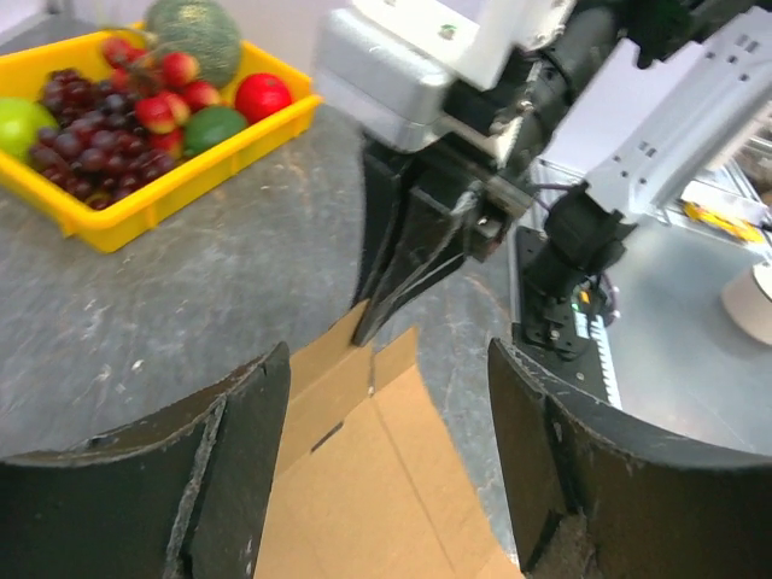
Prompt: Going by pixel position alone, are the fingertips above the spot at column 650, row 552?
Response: Yes.

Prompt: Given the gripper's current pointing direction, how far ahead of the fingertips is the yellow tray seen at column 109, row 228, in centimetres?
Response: Something like 22.6 centimetres.

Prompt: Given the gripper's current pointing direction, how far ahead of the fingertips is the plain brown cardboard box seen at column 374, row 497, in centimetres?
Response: Something like 1.7 centimetres.

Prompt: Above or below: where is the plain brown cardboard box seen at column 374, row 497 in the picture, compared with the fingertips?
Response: In the picture, the plain brown cardboard box seen at column 374, row 497 is below the fingertips.

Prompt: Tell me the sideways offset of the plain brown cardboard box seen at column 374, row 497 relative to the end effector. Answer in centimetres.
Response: Maybe 1.0 centimetres left.

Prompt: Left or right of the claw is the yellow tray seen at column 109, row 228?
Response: Left for the yellow tray seen at column 109, row 228.

